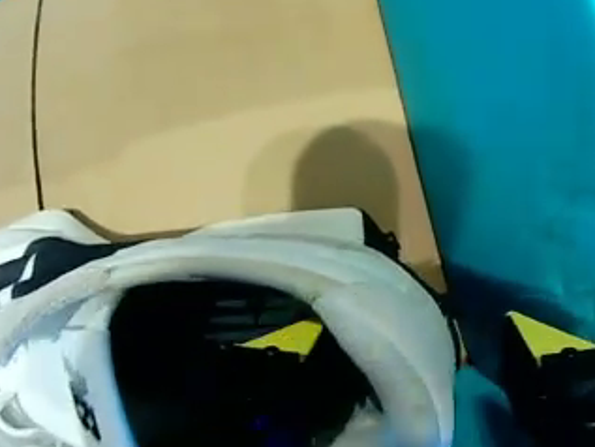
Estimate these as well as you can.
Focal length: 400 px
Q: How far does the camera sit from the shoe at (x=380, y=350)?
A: 7 centimeters
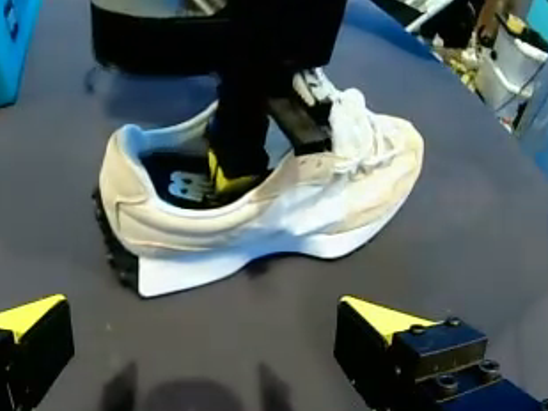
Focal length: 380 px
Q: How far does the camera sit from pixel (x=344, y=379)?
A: 25 centimeters
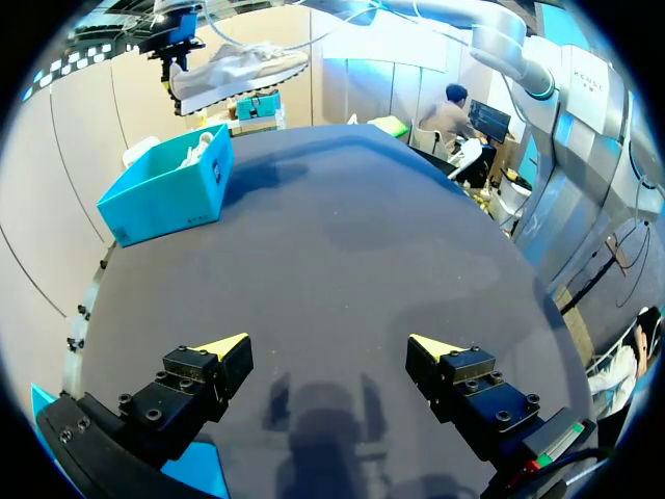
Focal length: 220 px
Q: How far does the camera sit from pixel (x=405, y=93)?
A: 170 centimeters
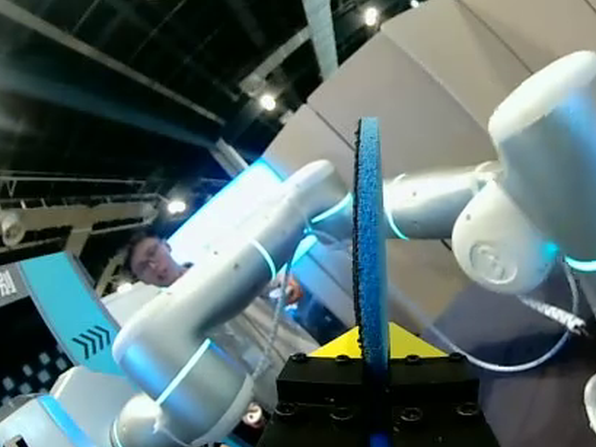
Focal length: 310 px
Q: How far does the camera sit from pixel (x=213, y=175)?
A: 723 centimeters
